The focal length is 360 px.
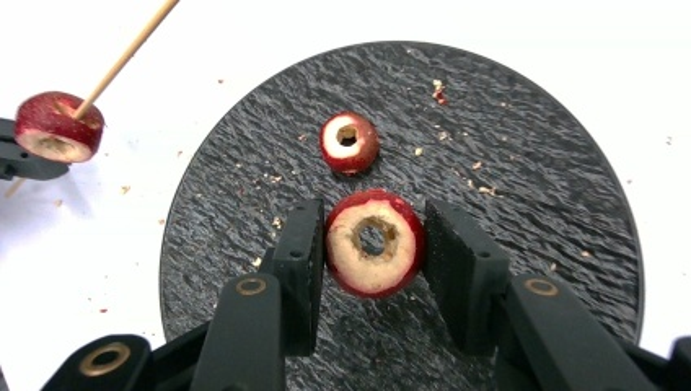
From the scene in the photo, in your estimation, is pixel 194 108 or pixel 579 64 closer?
pixel 579 64

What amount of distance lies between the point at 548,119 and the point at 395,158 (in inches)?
2.78

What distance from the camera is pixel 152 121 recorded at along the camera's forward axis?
9.15 inches

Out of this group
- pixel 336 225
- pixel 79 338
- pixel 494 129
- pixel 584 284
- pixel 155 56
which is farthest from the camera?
pixel 155 56

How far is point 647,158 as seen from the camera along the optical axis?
16.3 centimetres

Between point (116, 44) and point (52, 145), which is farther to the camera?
point (116, 44)

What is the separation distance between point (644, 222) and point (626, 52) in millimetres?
87

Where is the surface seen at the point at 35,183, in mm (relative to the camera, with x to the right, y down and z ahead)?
(-212, -8, 240)

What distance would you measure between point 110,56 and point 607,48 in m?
0.319

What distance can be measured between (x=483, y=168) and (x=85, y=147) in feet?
0.578

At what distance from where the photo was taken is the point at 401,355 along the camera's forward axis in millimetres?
154

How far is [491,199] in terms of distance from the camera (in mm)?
162

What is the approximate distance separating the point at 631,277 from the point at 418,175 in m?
0.093

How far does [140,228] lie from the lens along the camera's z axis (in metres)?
0.212

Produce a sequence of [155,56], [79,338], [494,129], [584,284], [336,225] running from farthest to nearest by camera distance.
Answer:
[155,56], [79,338], [494,129], [584,284], [336,225]

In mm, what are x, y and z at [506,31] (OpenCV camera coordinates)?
(90, -91, 195)

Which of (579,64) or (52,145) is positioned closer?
(52,145)

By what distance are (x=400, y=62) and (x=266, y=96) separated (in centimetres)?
7.3

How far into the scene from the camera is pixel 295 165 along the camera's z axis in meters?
0.188

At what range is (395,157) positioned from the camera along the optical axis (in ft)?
0.585

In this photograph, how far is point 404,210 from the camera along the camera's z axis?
0.309 ft

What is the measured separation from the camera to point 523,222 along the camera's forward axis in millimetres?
155

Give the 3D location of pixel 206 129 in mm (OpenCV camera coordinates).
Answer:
(-87, -41, 221)
